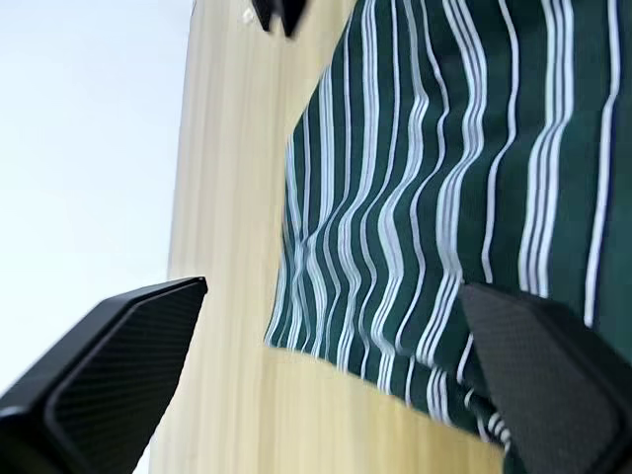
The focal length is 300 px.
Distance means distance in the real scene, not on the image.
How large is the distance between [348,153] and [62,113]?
68.4 cm

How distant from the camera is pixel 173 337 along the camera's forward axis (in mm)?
78

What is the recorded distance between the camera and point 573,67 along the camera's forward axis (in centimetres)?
12.3

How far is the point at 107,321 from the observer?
59mm

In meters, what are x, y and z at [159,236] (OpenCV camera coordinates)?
(-0.370, -0.047, 0.688)

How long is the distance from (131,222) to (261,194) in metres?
0.442

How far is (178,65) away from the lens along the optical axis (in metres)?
0.735

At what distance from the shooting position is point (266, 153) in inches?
14.47

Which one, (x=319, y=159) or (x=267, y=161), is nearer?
(x=319, y=159)

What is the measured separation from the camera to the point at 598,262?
11.1 centimetres

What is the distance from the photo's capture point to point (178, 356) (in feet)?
0.265

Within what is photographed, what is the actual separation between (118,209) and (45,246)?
0.143 m

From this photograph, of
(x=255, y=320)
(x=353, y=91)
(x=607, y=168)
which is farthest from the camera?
(x=255, y=320)

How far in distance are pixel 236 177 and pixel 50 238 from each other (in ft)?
1.425

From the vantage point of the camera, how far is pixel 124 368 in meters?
0.060

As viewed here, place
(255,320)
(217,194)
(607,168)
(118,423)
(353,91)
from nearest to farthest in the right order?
1. (118,423)
2. (607,168)
3. (353,91)
4. (255,320)
5. (217,194)

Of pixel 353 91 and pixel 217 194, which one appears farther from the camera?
pixel 217 194

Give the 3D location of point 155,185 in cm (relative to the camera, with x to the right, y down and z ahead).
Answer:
(-37.8, -16.4, 68.7)

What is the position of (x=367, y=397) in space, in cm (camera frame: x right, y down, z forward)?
(3.1, 9.3, 19.8)

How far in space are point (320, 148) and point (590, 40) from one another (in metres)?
0.187

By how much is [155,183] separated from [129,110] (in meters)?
0.165

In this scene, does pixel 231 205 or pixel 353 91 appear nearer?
pixel 353 91

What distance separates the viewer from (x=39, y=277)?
56.5cm
